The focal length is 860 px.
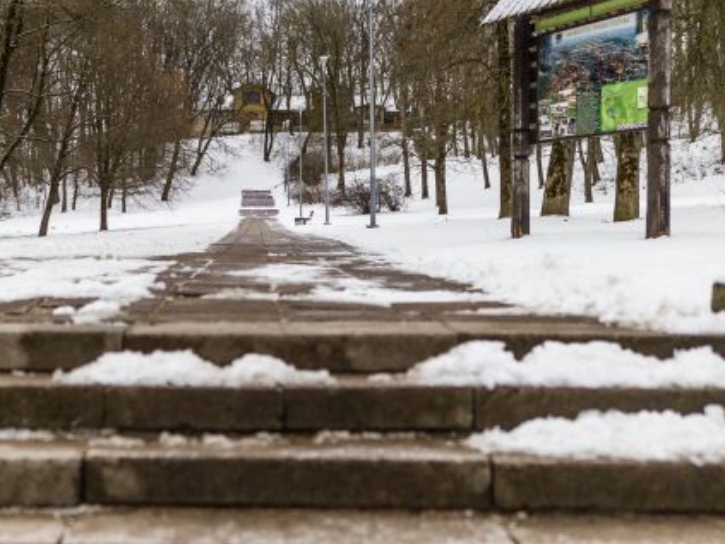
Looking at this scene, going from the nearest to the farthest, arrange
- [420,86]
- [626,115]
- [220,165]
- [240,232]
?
[626,115] → [240,232] → [420,86] → [220,165]

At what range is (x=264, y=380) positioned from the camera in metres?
3.41

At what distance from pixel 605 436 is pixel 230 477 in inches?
53.3

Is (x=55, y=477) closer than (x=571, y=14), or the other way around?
(x=55, y=477)

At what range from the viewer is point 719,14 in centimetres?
2398

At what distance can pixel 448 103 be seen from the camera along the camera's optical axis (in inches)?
1129

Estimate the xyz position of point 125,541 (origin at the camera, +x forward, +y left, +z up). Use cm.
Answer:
(263, 73, -82)

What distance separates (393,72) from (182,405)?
34.7 m

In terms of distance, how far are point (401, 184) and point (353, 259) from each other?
38.5 meters

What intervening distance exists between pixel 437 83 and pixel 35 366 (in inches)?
1026

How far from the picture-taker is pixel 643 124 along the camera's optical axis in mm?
10313

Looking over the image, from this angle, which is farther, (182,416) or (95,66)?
(95,66)

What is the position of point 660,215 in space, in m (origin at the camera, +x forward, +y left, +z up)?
(10.89, -3.57, 0.71)

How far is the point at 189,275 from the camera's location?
7420 millimetres

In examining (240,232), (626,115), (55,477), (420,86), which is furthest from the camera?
(420,86)

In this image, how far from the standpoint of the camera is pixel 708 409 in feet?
11.4

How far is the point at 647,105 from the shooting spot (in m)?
10.2

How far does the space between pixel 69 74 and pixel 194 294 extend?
2426 cm

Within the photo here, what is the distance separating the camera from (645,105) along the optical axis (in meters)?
10.3

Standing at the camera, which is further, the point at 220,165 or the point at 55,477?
the point at 220,165

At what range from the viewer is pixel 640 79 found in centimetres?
1030

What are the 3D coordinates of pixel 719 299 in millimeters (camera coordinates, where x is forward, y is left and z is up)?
(4261, -1652, -119)

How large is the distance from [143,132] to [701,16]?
70.5 feet
